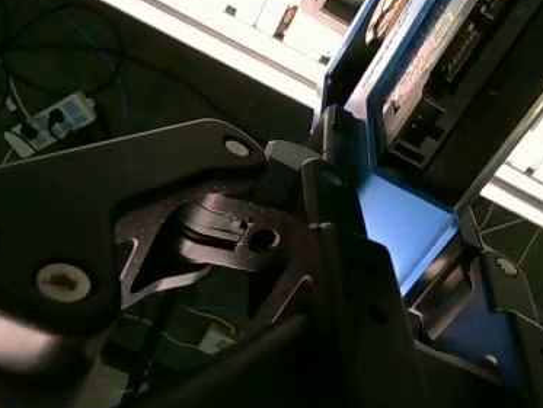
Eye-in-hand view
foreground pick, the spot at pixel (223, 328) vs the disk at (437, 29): The disk at (437, 29).
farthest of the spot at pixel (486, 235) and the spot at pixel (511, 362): The spot at pixel (486, 235).
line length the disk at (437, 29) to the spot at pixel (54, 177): 91 mm.
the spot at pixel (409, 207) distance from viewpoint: 130 mm.
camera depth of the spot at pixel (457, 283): 126 mm.
